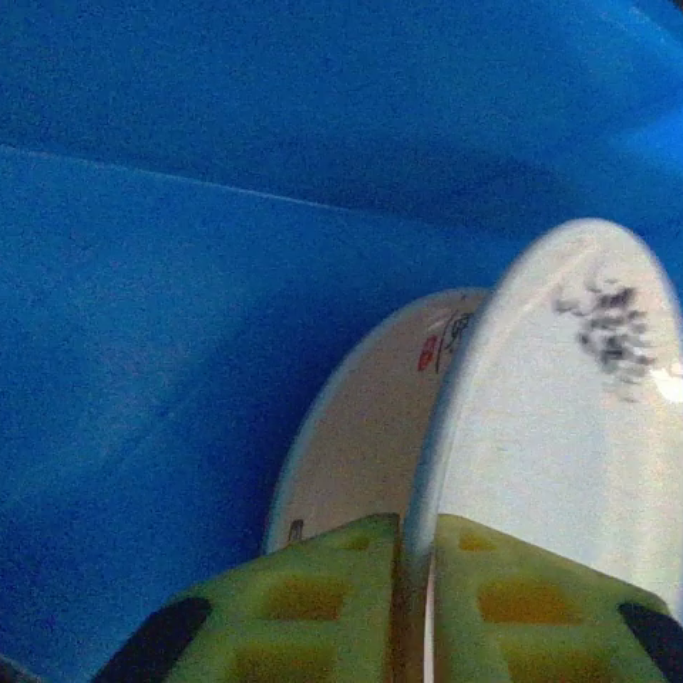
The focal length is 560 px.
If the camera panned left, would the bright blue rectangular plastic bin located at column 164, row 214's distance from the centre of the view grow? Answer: no
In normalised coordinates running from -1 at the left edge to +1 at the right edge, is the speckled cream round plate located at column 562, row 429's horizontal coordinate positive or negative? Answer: positive
